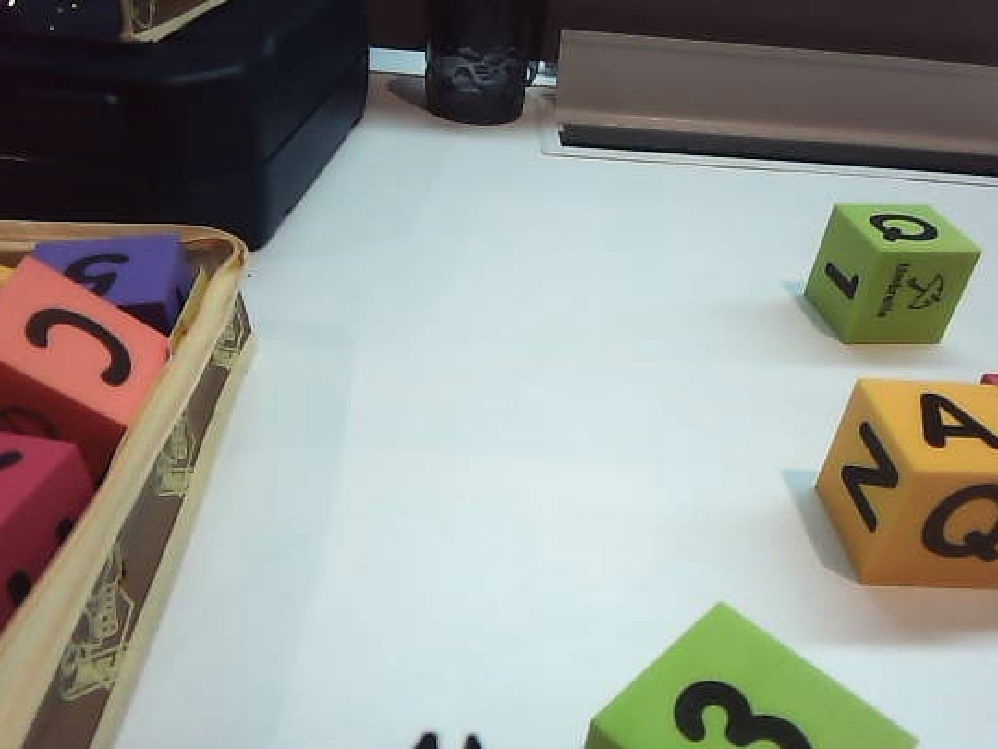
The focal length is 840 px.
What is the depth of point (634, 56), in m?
0.641
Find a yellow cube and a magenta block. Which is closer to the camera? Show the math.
Yellow cube: pixel (939, 483), depth ≈ 25.6 cm
Magenta block: pixel (6, 494), depth ≈ 20.9 cm
Comparison: 20.9 < 25.6
Answer: magenta block
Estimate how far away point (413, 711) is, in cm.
23.1
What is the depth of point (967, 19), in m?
0.659
